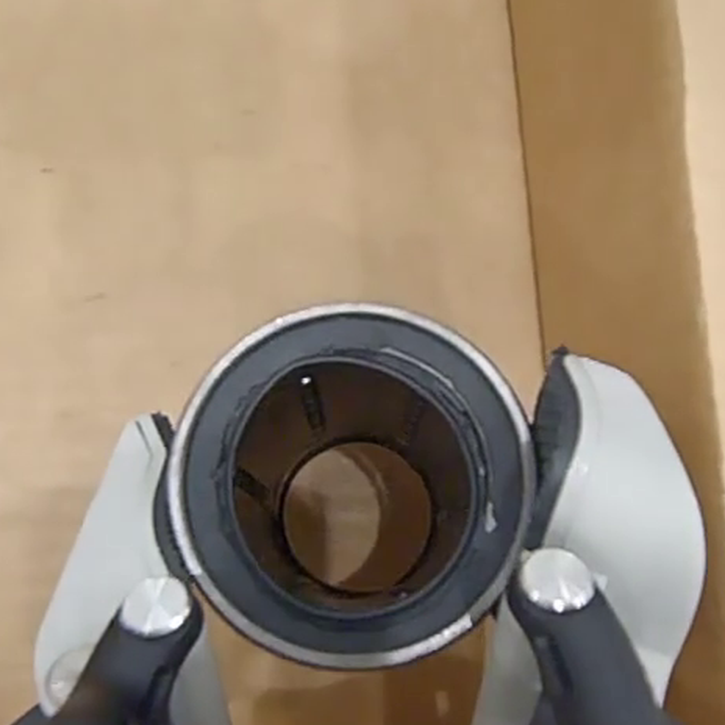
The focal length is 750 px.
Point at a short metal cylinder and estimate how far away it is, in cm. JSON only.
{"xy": [349, 472], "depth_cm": 18.1}
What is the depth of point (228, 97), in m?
0.188
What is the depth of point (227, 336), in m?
0.183
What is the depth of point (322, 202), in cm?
18.8
